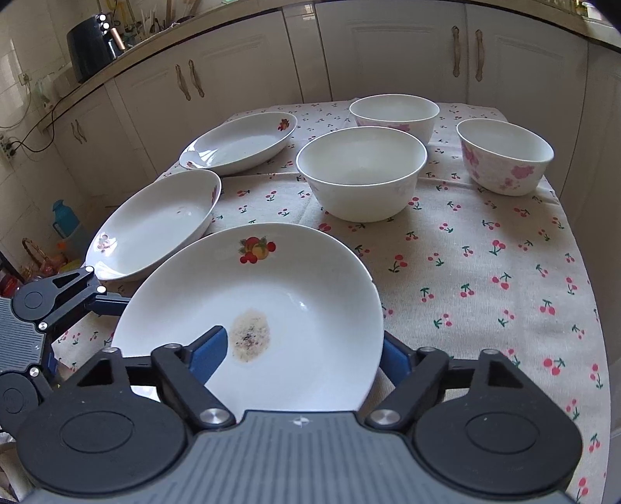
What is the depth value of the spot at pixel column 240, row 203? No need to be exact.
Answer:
Approximately 32 cm
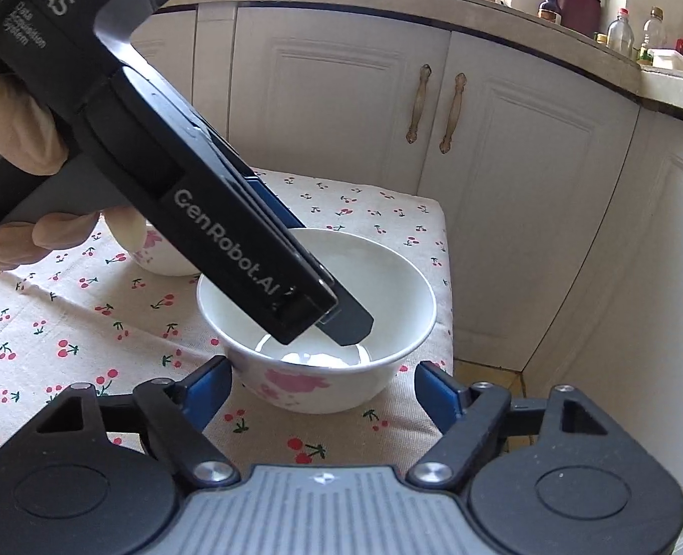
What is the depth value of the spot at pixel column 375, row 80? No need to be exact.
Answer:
Approximately 57 cm
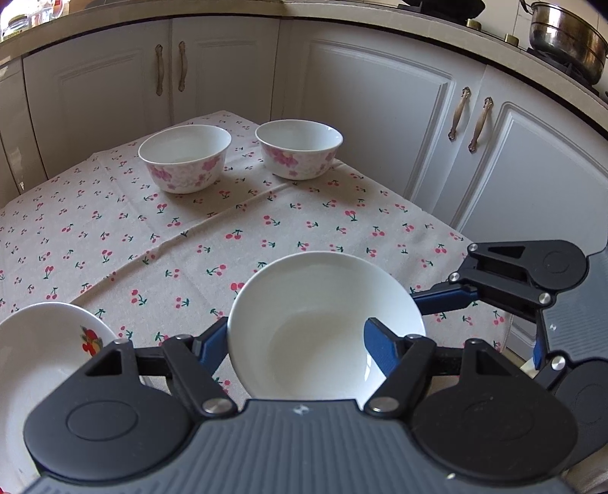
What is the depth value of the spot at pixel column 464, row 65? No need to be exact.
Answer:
Approximately 45 cm
